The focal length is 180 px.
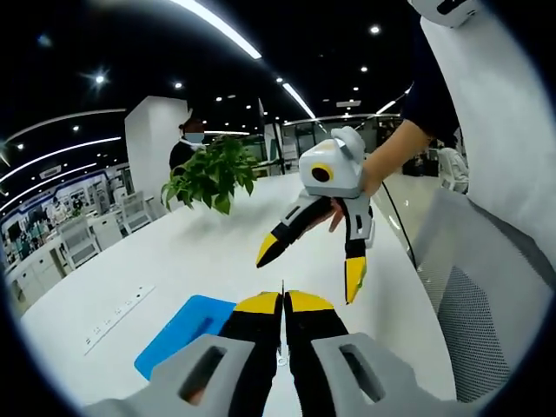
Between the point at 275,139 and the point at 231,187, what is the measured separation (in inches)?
58.23

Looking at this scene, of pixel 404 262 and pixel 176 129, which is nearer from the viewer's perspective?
pixel 404 262

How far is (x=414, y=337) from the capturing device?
150 mm

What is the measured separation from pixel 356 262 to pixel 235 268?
30.2 cm

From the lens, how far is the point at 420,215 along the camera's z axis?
7.307 feet

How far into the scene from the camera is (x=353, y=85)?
392.2 cm

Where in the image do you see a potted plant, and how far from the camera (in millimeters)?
[213,174], 545 millimeters

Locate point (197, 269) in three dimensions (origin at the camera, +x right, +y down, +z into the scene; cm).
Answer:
(-21.0, 15.1, 40.7)

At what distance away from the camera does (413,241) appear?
33.0 centimetres

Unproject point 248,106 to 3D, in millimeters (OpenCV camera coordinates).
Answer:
(-911, -2843, 4448)

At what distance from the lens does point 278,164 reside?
2056mm

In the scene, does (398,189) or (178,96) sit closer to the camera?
(178,96)

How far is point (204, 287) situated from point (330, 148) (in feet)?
1.152

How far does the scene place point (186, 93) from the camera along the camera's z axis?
2.928 metres

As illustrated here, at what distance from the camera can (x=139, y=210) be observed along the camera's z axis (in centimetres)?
217.1

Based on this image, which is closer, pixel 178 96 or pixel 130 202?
pixel 130 202

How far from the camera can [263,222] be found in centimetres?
65.4

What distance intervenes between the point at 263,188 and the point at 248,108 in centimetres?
430.5
